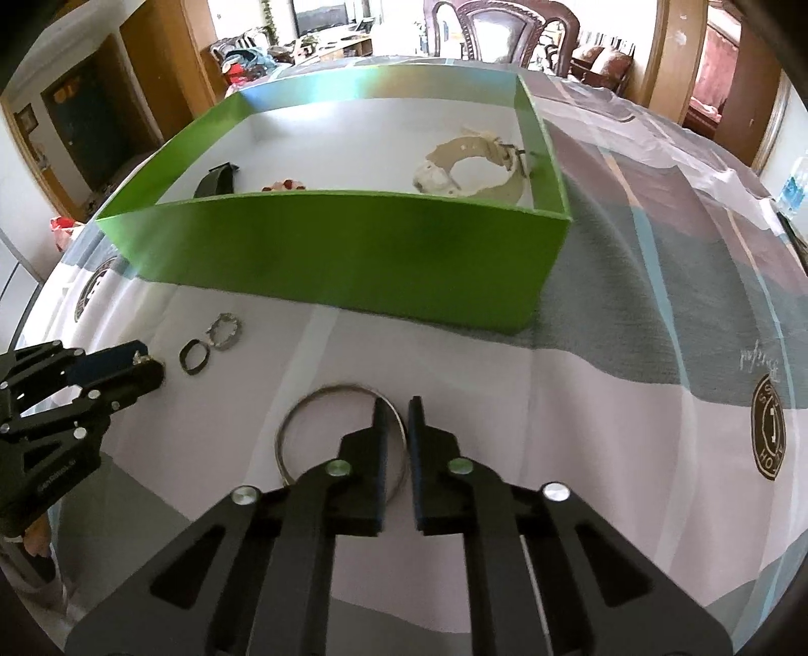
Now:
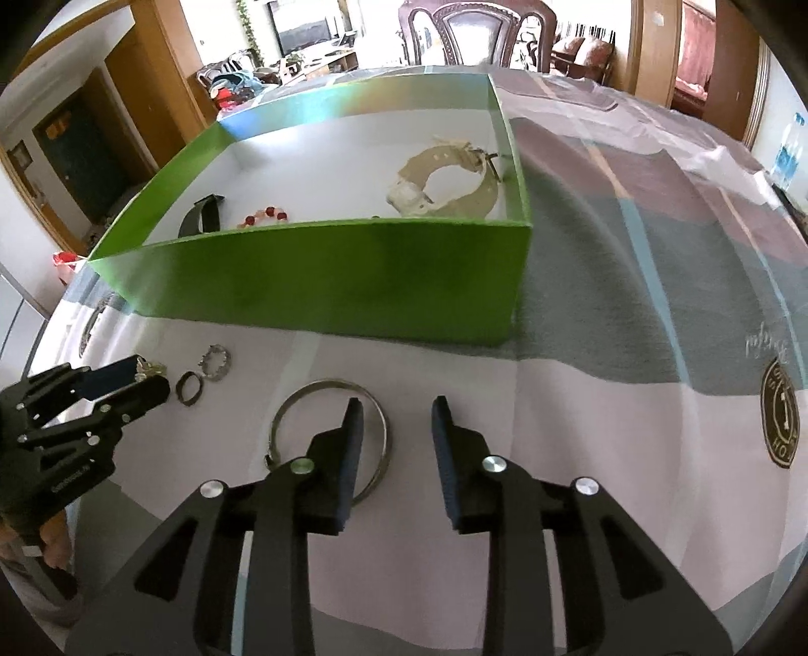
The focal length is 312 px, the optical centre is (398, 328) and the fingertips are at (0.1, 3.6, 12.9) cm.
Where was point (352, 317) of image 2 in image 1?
[375, 293]
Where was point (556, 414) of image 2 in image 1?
[567, 404]
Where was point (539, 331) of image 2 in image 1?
[554, 323]
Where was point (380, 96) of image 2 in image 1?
[406, 82]
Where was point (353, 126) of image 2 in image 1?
[376, 109]
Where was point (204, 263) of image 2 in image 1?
[218, 227]
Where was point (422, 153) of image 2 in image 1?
[451, 141]
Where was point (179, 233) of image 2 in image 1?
[194, 196]
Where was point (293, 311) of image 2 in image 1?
[310, 283]
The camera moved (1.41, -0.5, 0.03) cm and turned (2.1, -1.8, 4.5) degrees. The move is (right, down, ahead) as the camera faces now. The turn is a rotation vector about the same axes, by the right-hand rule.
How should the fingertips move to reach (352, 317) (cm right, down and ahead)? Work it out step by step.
Match in image 1: (375, 293)
Lens distortion: small
Without the rotation = (375, 293) rotated by (-2.1, 1.8, -4.5) degrees = (383, 306)
Shift in x = 383 - 352 = 31 px
Pixels from centre = 383 - 398 = -15 px
Depth = (focal length * move right - pixels from centre * move ahead) / shift = (312 * 1.41 - (-15) * 0.03) / 31 = (439.92 - (-0.45)) / 31 = 440.37 / 31 = 14.2 cm
Right of the camera = (x - centre x) * depth / focal length = (352 - 398) * 14.2 / 312 = -2.1 cm
Down from the camera = (y - centre y) * depth / focal length = (317 - 328) * 14.2 / 312 = -0.5 cm
Offset = (right, down, depth) - fingertips = (-2.1, -0.5, 14.2) - (0.1, 3.6, 12.9) = (-2.2, -4.1, 1.3) cm
Would the fingertips close on that exact spot? no
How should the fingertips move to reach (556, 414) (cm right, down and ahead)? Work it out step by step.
Match in image 1: (567, 404)
Lens distortion: too large to triangulate
Depth by eye: about 11.9 cm
Right of the camera: about 6.8 cm
Down from the camera: about 3.7 cm
Offset = (right, down, depth) - fingertips = (6.8, 3.7, 11.9) - (0.1, 3.6, 12.9) = (6.7, 0.1, -1.0) cm
Would the fingertips close on that exact spot? no
